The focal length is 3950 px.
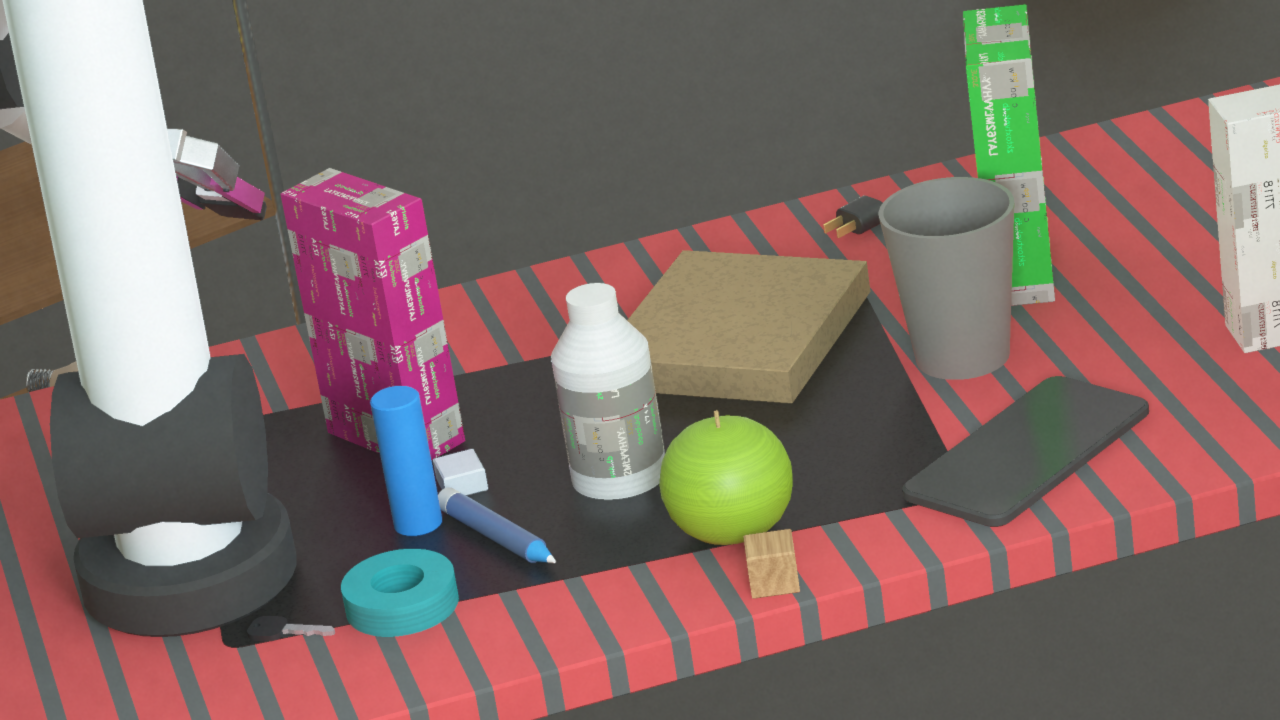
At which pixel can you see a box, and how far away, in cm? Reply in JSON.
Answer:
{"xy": [746, 322], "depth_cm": 253.5}

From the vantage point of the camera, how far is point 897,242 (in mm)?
2440

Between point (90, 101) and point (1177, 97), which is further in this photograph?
point (1177, 97)

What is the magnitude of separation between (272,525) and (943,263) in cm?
44.2

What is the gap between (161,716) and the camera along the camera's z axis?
2.258 m

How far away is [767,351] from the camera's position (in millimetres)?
2496

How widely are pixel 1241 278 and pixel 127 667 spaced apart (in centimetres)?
72.0

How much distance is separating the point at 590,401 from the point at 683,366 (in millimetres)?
138

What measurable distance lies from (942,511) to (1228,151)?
0.941 feet

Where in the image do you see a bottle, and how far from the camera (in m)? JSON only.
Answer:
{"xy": [606, 398], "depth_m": 2.373}

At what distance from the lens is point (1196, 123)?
9.055ft

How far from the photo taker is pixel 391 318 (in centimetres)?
242.3

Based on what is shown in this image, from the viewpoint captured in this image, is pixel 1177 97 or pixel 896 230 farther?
pixel 1177 97

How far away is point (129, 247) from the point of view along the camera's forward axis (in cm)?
225.6

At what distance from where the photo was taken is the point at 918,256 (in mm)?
2434

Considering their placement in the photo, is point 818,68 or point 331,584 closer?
point 331,584

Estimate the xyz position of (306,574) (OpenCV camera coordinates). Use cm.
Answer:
(-20.1, 12.9, 237.6)

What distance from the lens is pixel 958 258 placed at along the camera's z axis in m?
2.428

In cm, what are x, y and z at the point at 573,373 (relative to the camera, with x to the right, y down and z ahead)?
(-4.0, 0.8, 237.0)
